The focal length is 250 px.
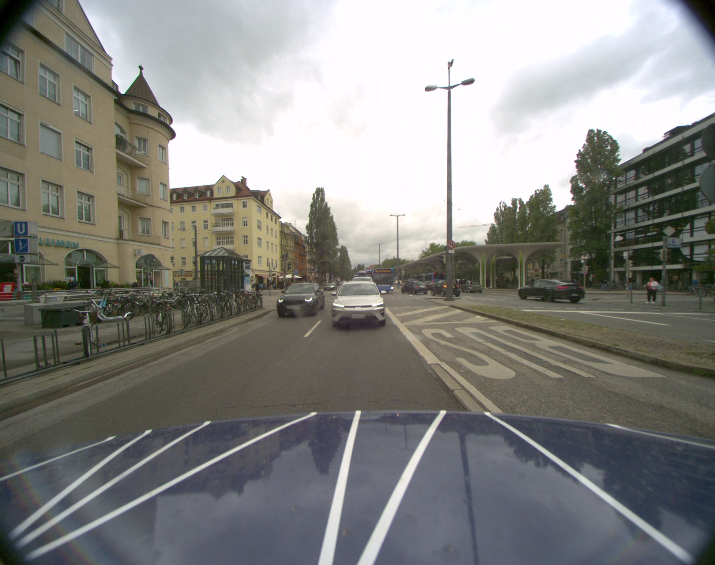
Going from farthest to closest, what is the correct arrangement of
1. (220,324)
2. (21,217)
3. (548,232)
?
(548,232) > (21,217) > (220,324)

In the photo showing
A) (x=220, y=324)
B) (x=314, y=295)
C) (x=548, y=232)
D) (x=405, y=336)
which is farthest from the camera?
(x=548, y=232)

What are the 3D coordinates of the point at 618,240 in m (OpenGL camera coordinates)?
(48.14, 8.22, -46.60)

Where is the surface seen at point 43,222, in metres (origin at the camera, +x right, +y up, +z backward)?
(-20.19, 4.01, -16.05)

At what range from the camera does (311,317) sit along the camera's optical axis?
38.8 feet

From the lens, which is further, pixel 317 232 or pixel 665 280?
pixel 317 232

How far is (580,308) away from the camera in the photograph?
13.5 metres

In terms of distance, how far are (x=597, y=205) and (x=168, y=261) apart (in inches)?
2482

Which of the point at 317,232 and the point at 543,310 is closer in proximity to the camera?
the point at 543,310

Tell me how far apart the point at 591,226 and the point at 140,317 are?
62.1 meters

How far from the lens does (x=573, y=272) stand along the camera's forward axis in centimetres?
5925

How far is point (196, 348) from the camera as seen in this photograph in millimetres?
6720

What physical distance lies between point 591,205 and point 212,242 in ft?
233

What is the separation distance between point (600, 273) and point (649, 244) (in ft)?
24.6

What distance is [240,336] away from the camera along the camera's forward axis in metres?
7.97

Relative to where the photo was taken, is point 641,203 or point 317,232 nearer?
point 641,203

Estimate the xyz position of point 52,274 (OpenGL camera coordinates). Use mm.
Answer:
(-20142, 714, -16523)

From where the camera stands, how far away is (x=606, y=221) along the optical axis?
41463 millimetres

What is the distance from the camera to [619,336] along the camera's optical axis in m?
6.29

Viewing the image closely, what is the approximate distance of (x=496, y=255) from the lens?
44.2m

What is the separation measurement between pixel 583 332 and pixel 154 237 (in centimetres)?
3171

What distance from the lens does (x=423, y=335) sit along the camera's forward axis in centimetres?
735

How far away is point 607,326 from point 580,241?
50265 millimetres
